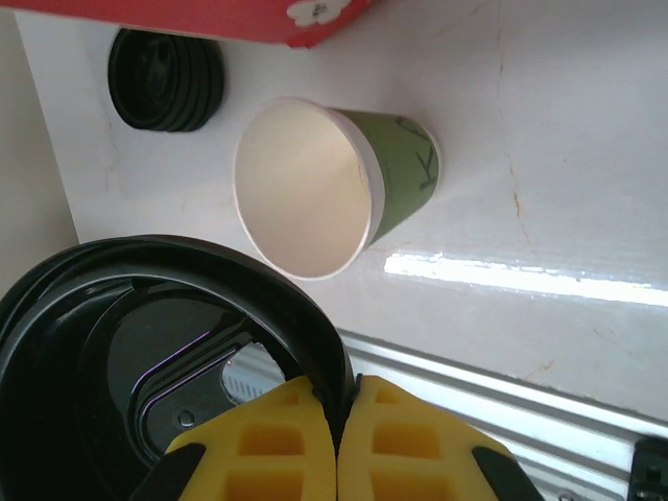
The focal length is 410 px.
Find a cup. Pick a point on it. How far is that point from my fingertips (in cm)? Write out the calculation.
Where the fingertips would meet: pixel (337, 397), depth ~ 9.4 cm
Cup: pixel (328, 177), depth ~ 27.2 cm
Forward = object depth - fingertip depth = 27.2 - 9.4 = 17.8 cm
Right of the fingertips ~ -0.4 cm
Down from the fingertips ~ -8.2 cm
Straight-line distance = sqrt(forward**2 + right**2 + down**2) = sqrt(17.8**2 + (-0.4)**2 + (-8.2)**2) = 19.6 cm
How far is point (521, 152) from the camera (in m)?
0.23
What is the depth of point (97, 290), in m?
0.09
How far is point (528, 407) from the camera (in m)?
0.27
